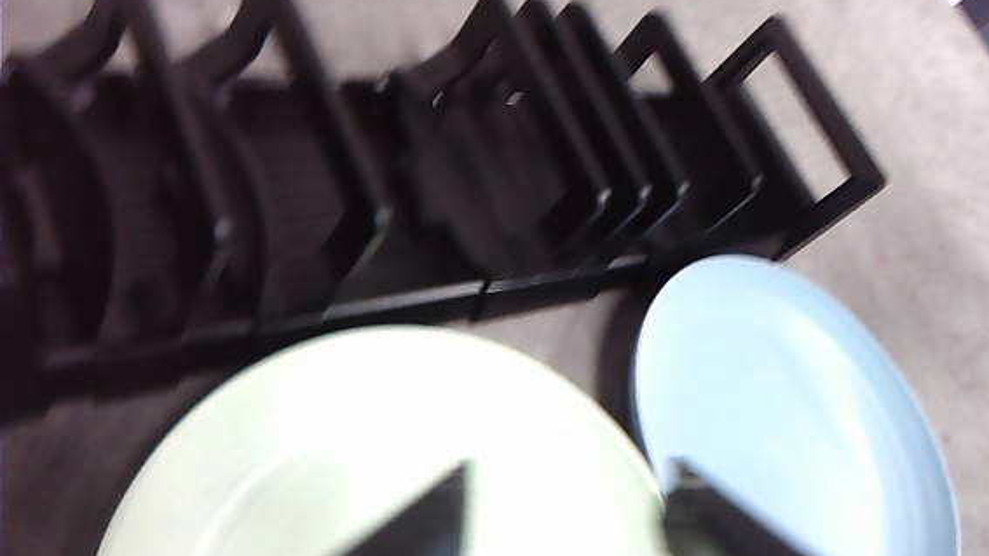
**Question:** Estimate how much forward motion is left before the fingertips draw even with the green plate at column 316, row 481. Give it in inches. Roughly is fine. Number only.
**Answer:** 4

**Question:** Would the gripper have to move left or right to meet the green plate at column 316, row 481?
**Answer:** left

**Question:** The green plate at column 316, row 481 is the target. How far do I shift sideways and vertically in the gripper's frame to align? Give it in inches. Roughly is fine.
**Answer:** left: 3, down: 3

